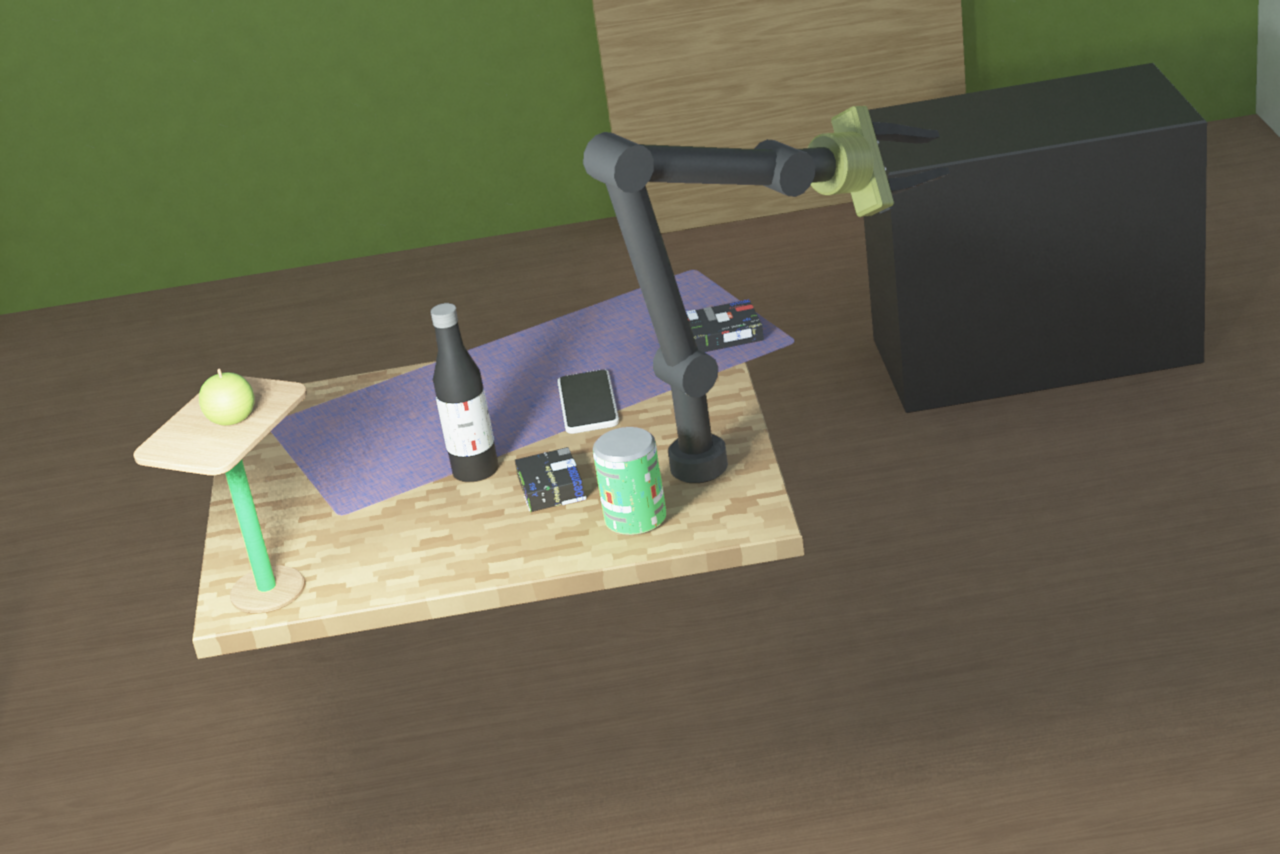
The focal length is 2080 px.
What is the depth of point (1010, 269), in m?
4.236
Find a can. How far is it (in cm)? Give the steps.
Pixel: (630, 480)
Endpoints: (621, 428), (639, 533)
Apparent size = sqrt((639 - 621)^2 + (533 - 428)^2) = 107 px
True size ≈ 12.5 cm
Depth = focal length * true size / apparent size = 2080 * 12.5 / 107 = 243.0 cm
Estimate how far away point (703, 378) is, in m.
2.476
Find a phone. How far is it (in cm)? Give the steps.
Pixel: (588, 401)
Endpoints: (562, 405), (613, 396)
Apparent size = sqrt((613 - 562)^2 + (405 - 396)^2) = 52 px
True size ≈ 6.7 cm
Depth = focal length * true size / apparent size = 2080 * 6.7 / 52 = 268.0 cm
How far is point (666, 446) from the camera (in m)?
2.624
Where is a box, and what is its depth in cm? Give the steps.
Pixel: (549, 479)
Endpoints: (521, 486), (578, 472)
Apparent size = sqrt((578 - 521)^2 + (486 - 472)^2) = 59 px
True size ≈ 7.1 cm
Depth = focal length * true size / apparent size = 2080 * 7.1 / 59 = 250.3 cm
